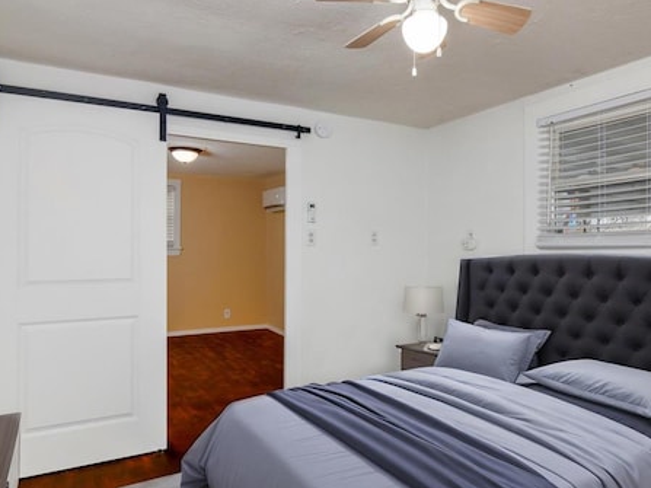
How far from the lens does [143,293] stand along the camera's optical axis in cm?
322

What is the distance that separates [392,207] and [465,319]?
1123 millimetres

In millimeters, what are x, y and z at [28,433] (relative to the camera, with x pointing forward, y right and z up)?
(2908, -1697, -1082)

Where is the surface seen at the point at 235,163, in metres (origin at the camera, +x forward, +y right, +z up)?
(6.31, -1.13, 1.01)

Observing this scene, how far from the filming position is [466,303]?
3736 mm

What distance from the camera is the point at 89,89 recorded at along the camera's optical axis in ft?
10.0

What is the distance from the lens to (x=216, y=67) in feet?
9.67

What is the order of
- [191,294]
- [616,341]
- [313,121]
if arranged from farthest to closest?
1. [191,294]
2. [313,121]
3. [616,341]

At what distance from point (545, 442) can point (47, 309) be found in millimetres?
2713

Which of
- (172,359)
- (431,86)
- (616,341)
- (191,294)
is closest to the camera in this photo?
(616,341)

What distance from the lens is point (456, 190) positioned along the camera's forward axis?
407cm

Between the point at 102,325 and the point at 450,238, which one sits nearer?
the point at 102,325

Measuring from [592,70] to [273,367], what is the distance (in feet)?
13.1

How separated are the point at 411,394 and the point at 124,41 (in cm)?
230

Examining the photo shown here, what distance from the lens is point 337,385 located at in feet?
8.74

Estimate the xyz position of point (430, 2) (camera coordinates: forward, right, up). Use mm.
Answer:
(1683, 358, 823)

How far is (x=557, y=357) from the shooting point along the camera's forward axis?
3035mm

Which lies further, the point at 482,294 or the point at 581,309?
the point at 482,294

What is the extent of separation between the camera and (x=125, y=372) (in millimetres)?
3168

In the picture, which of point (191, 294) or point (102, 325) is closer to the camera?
point (102, 325)

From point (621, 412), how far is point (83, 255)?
2988mm

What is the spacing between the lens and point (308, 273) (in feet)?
12.6

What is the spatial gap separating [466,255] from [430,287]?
43cm
